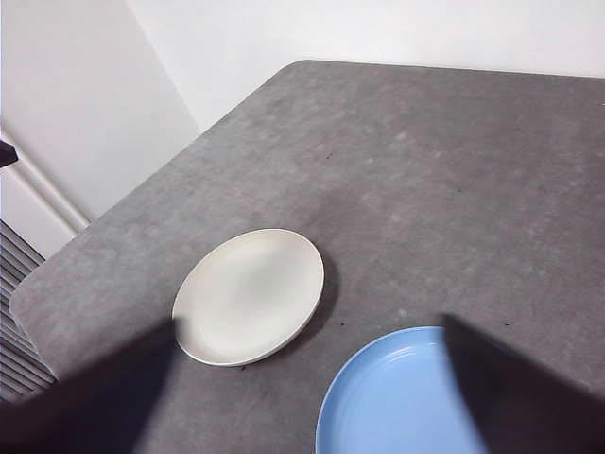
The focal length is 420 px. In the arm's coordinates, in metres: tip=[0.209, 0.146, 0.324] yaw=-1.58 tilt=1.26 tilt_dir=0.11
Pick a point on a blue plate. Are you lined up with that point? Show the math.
Blue plate: at (406, 402)
Going straight down, the gripper lands: below the picture
Error right in the picture ≈ -0.008 m
Error up in the picture ≈ 0.119 m
Picture right, in the arm's axes = (cos(yaw), sin(yaw)) = (cos(-1.58), sin(-1.58)) = (-0.009, -1.000)
Picture up, in the arm's axes = (-sin(yaw), cos(yaw)) = (1.000, -0.009)
Move = error right × picture right + error up × picture up = -0.008 × (-0.009, -1.000) + 0.119 × (1.000, -0.009) = (0.119, 0.007) m
Target = tip + move = (0.209, 0.146) + (0.119, 0.007) = (0.328, 0.153) m
Distance to move = √(0.119² + 0.007²) = 0.119 m
Lined up (within 0.02 m)? 0.119 ≥ 0.02, so no
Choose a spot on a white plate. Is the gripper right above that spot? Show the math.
White plate: at (250, 296)
Going straight down, the gripper lands: below the picture
Error right in the picture ≈ -0.180 m
Error up in the picture ≈ 0.283 m
Picture right, in the arm's axes = (cos(yaw), sin(yaw)) = (cos(-1.58), sin(-1.58)) = (-0.009, -1.000)
Picture up, in the arm's axes = (-sin(yaw), cos(yaw)) = (1.000, -0.009)
Move = error right × picture right + error up × picture up = -0.180 × (-0.009, -1.000) + 0.283 × (1.000, -0.009) = (0.285, 0.177) m
Target = tip + move = (0.209, 0.146) + (0.285, 0.177) = (0.494, 0.323) m
Distance to move = √(0.285² + 0.177²) = 0.335 m
Lined up (within 0.02 m)? 0.335 ≥ 0.02, so no
